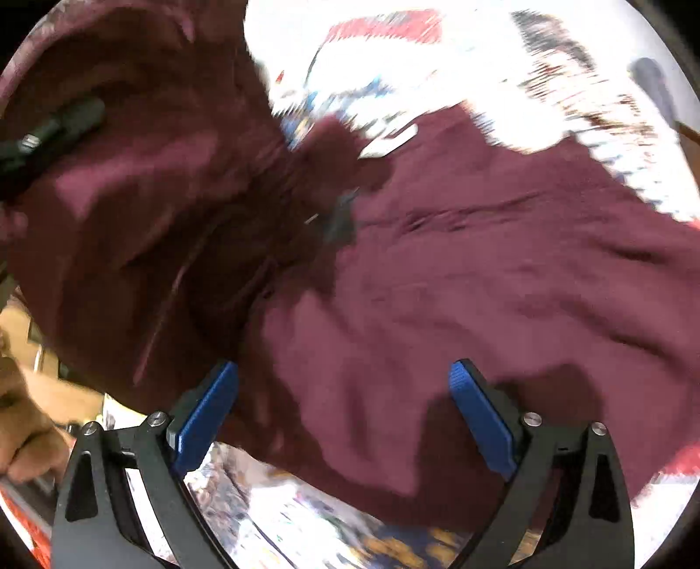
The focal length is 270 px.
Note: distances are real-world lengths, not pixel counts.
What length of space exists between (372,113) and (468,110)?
0.144 meters

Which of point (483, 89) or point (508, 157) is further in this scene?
point (483, 89)

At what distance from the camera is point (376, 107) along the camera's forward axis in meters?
0.297

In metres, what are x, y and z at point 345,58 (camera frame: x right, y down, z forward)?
(0.008, -0.419, 0.356)

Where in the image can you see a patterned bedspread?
[271,495]

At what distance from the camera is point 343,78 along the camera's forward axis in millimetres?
362

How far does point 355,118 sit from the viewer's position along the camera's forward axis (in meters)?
0.322

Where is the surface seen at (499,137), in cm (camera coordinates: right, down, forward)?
(13.6, -13.1, 17.5)

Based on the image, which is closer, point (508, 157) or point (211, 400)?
point (211, 400)

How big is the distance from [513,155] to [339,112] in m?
0.349

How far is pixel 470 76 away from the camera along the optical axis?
0.879 ft

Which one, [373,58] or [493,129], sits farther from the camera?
[373,58]

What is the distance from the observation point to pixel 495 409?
0.069m

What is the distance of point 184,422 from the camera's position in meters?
0.065

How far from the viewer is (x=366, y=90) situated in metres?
0.369

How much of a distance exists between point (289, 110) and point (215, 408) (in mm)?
506

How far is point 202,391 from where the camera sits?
0.081m

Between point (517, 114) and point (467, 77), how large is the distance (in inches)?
7.16
